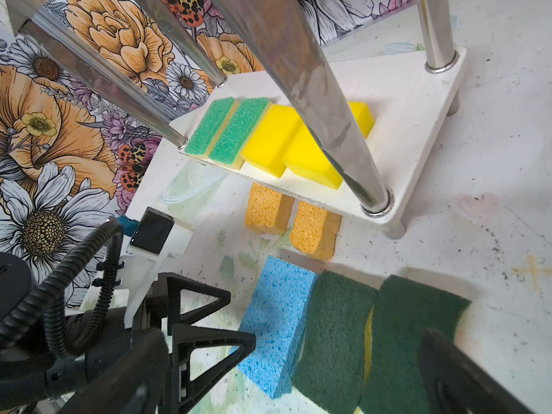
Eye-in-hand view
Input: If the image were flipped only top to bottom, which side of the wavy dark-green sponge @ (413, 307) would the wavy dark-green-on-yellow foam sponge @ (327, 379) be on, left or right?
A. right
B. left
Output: B
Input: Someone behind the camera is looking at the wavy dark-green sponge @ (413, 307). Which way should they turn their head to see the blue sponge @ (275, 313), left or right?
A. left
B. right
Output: A
